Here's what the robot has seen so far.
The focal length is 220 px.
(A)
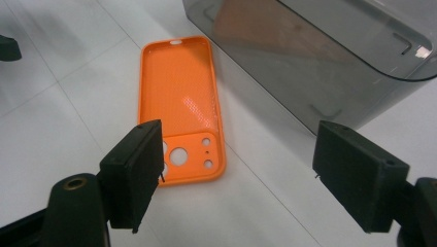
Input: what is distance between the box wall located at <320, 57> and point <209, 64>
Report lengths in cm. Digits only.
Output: 12.5
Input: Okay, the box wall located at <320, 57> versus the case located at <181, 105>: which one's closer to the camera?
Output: box wall
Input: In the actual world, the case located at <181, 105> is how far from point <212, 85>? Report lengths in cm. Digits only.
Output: 3.6
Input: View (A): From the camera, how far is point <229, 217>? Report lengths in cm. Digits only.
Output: 17.9
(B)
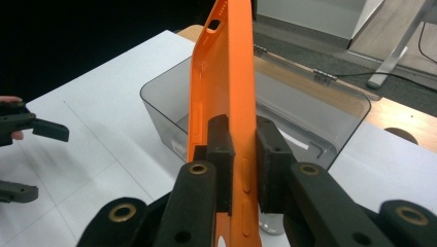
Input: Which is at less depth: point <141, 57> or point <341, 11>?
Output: point <141, 57>
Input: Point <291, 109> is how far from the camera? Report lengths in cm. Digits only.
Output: 37.3
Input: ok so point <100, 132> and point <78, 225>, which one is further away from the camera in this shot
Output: point <100, 132>
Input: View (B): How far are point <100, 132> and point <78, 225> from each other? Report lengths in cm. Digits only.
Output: 15.0
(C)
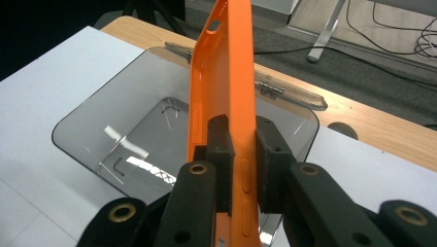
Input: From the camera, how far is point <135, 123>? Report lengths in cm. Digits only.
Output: 34.3
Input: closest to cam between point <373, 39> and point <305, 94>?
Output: point <305, 94>
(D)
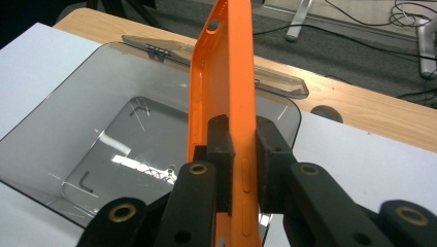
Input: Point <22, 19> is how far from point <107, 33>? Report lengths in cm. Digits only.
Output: 86.4
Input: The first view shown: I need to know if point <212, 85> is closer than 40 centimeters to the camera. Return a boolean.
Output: True
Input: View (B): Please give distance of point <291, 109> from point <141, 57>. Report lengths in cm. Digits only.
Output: 34.7
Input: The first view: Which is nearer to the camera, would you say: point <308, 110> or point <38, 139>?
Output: point <308, 110>
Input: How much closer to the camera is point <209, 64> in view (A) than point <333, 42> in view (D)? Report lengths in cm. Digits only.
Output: 116.4
